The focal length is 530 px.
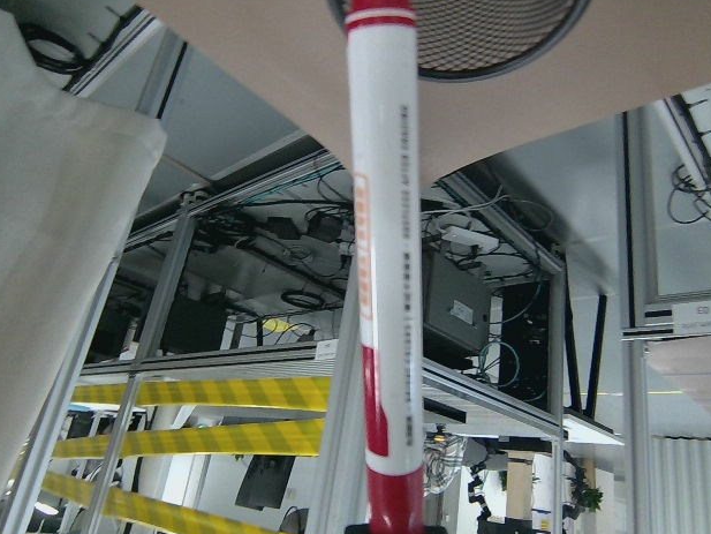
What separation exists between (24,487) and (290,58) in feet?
2.405

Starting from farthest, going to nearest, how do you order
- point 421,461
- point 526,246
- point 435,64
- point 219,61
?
point 526,246, point 219,61, point 435,64, point 421,461

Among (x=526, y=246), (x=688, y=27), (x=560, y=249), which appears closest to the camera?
(x=688, y=27)

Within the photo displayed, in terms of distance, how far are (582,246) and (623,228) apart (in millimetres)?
1441

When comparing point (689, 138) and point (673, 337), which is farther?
point (689, 138)

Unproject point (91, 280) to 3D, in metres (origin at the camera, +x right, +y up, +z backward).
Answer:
(-0.400, -0.021, -0.811)

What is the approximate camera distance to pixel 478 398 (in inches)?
64.00

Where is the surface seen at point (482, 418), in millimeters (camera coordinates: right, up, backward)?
(439, -523, -1850)

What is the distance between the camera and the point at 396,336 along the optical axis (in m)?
0.121

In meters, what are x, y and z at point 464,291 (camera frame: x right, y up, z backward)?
(0.446, -0.099, -2.179)

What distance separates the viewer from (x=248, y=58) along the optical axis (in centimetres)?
36.3

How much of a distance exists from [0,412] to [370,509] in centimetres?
78.5

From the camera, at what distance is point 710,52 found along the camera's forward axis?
0.988 feet

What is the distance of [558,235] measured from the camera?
7.370ft

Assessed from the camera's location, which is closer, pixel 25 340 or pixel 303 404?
pixel 25 340

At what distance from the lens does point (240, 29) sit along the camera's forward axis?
341mm

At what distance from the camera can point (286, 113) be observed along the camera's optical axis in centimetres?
41.0

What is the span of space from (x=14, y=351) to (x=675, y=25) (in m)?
0.841

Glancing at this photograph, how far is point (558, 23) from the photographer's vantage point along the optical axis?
18.5 centimetres

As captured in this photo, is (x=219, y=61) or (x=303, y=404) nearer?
(x=219, y=61)

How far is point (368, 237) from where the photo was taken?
0.386ft

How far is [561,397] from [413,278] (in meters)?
2.199
